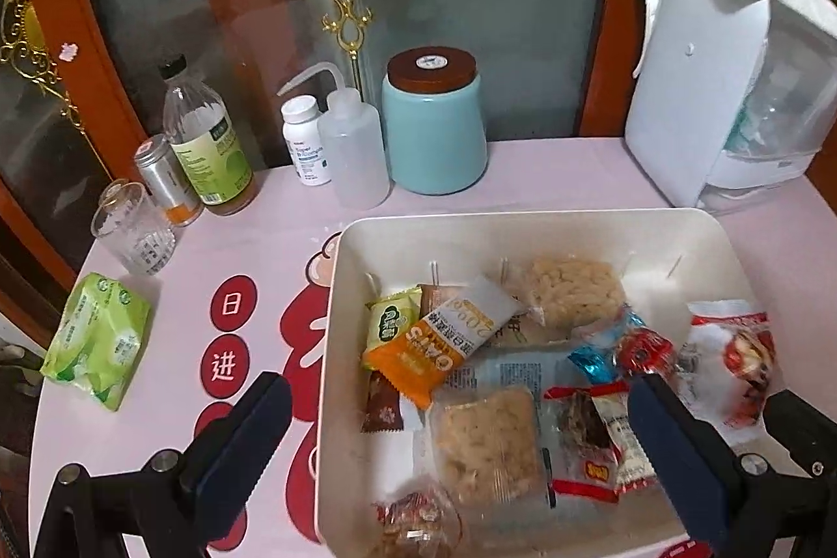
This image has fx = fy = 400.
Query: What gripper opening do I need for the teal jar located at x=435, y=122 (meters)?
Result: 0.099
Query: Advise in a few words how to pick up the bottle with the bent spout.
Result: Grip the body gently, without squeezing.
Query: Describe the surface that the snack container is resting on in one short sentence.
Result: It rests on a pink surface decorated with red circles and white characters.
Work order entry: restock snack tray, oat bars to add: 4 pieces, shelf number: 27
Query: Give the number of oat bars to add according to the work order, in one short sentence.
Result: The work order calls for 4 pieces to be added.
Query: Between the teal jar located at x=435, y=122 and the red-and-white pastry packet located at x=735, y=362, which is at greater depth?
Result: teal jar
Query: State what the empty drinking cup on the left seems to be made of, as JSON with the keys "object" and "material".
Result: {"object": "drinking cup", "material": "clear glass or plastic"}
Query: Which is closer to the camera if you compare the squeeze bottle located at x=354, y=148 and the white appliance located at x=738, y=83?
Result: white appliance
